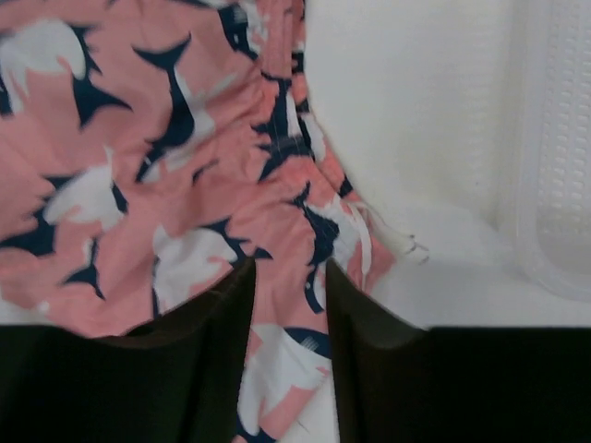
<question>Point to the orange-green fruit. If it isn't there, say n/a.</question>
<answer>n/a</answer>
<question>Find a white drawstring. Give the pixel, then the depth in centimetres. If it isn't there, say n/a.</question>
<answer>(x=399, y=242), 30.8 centimeters</answer>
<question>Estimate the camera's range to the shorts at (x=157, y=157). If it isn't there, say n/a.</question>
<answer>29.7 centimeters.</answer>
